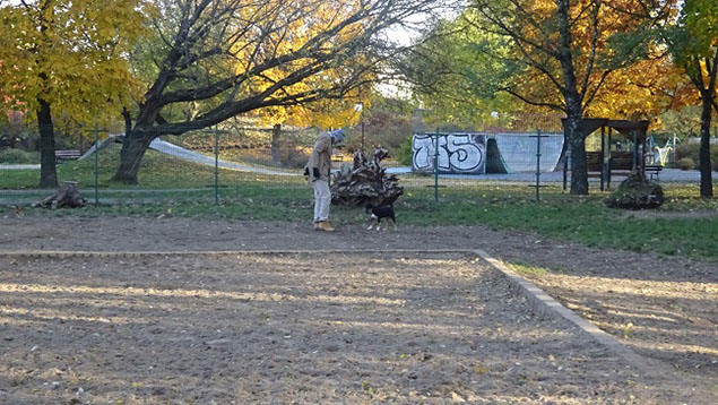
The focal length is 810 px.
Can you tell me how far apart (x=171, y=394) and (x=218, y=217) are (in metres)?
10.6

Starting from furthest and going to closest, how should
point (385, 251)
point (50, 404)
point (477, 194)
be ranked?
point (477, 194) > point (385, 251) > point (50, 404)

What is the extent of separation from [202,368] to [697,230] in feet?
33.1

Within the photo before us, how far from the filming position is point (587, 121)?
2158 centimetres

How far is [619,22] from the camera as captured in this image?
22.2 m

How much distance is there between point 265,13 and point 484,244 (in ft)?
36.2

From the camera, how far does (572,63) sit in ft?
68.6

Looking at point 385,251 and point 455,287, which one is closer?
point 455,287

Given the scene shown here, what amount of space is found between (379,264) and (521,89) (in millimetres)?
14950

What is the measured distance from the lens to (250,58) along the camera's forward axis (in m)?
21.3

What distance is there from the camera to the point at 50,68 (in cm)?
1898

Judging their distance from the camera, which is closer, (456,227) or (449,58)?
(456,227)

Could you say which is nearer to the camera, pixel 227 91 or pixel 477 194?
pixel 477 194

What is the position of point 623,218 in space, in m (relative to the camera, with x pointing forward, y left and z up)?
(14.81, -4.83, -0.30)

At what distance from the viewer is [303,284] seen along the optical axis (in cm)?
828

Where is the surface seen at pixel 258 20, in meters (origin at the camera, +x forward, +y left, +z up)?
(20.58, 2.55, 4.60)

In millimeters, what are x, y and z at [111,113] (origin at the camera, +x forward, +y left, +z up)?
(21031, 6413, 2299)

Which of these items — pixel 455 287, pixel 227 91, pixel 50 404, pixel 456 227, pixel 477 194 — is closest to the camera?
pixel 50 404

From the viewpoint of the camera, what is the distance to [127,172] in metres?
24.0

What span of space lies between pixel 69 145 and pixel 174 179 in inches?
777

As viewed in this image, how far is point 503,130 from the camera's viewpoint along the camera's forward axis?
41000 mm

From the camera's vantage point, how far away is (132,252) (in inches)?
396

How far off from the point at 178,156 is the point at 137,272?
22.5 meters
